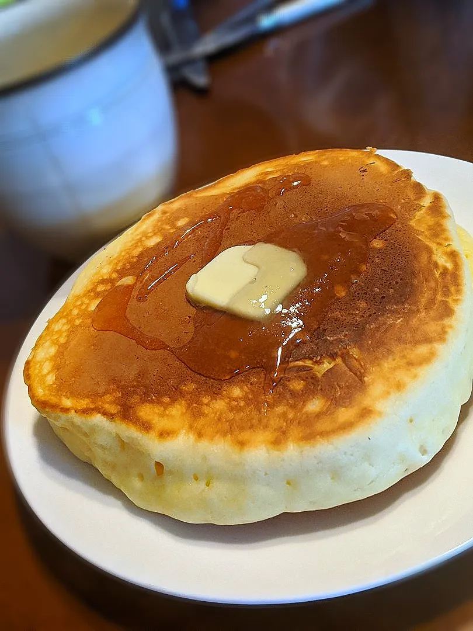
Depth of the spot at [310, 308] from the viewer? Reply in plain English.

The estimated depth of the spot at [310, 308] from the camera is 26 centimetres.

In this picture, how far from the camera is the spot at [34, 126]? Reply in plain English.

The spot at [34, 126] has a depth from the camera of 30 centimetres.

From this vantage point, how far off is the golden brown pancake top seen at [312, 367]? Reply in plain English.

Measured from the camera, the golden brown pancake top seen at [312, 367] is 25 centimetres away.

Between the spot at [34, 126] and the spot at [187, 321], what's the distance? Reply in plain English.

The distance from the spot at [34, 126] to the spot at [187, 321] is 9 centimetres.

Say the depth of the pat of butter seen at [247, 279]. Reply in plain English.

Measured from the camera, the pat of butter seen at [247, 279] is 27 centimetres away.

